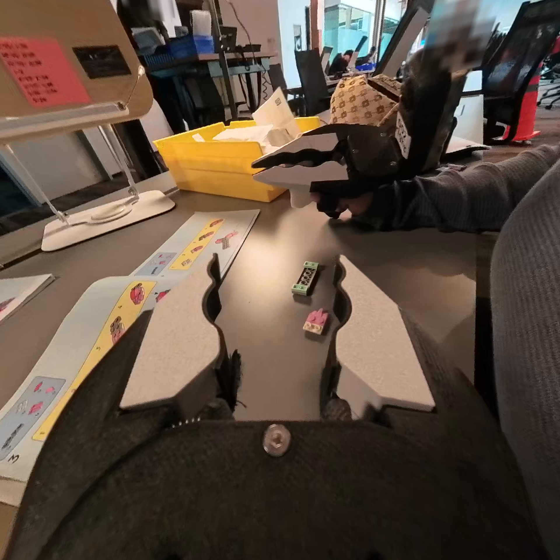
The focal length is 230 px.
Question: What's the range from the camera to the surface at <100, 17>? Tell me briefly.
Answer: About 14.9 inches.

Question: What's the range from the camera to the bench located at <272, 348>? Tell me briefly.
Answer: About 7.8 inches.

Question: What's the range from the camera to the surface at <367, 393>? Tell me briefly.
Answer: About 2.5 inches.

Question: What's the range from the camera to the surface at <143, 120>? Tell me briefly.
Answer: About 115.0 inches.

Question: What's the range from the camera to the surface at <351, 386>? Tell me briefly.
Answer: About 2.7 inches.

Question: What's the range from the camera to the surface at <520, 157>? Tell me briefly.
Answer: About 10.2 inches.

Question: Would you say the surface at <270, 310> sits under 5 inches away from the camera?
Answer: No.

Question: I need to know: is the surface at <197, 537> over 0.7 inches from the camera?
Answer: Yes.

